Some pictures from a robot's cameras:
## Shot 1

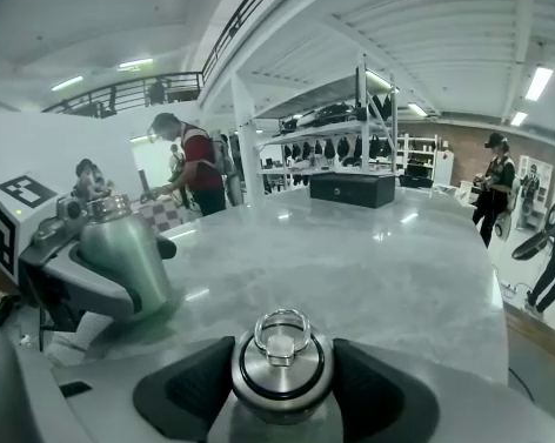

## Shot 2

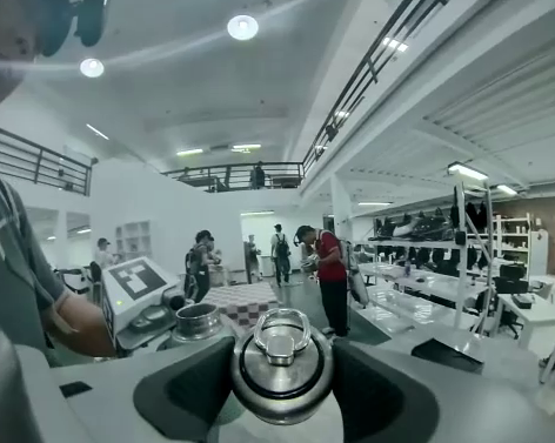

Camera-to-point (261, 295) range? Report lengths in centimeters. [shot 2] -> 158.1 cm
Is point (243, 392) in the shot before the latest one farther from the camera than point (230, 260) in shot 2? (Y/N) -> N
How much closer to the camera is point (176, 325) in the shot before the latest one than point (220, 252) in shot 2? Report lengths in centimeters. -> 345.6 cm
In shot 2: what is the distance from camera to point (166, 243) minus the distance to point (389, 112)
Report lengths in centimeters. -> 185.4 cm
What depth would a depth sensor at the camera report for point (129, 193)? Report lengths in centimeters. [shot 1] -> 272.7 cm
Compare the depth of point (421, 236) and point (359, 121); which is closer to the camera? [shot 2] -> Point (421, 236)
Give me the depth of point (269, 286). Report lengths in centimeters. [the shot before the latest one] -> 18.8 cm
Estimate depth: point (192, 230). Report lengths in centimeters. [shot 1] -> 44.4 cm
